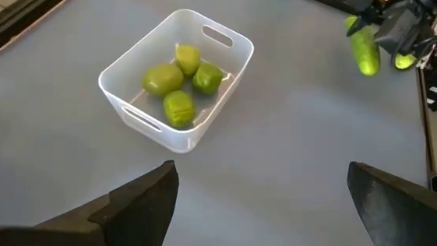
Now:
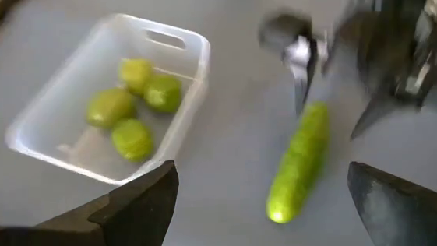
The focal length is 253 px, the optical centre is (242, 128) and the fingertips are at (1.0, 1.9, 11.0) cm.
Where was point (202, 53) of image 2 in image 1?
[245, 53]
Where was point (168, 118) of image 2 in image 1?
[206, 99]
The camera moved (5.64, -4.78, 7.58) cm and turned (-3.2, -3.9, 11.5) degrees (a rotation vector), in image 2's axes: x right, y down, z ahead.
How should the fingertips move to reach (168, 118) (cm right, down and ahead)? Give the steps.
Match in image 1: (206, 99)
Lens distortion: small
Without the rotation = (206, 99) rotated by (3.2, 3.9, -11.5) degrees = (217, 91)
Disparity in x = 217 - 168 = 49 px
Pixels from centre = 217 - 242 = -25 px
Depth = (focal length × move right - pixels from centre × move ahead) / disparity = (253 × 5.64 - (-25) × 7.58) / 49 = (1426.92 - (-189.5)) / 49 = 1616.42 / 49 = 33.0 cm
Right of the camera = (x - centre x) × depth / focal length = (168 - 242) × 33.0 / 253 = -9.7 cm
Down from the camera = (y - centre y) × depth / focal length = (118 - 128) × 33.0 / 253 = -1.3 cm
From the fingertips = (right, down, depth) - fingertips = (-9.7, -1.3, 33.0) - (1.0, 1.9, 11.0) = (-10.7, -3.2, 22.0) cm
Would closing now pinch that exact spot? no
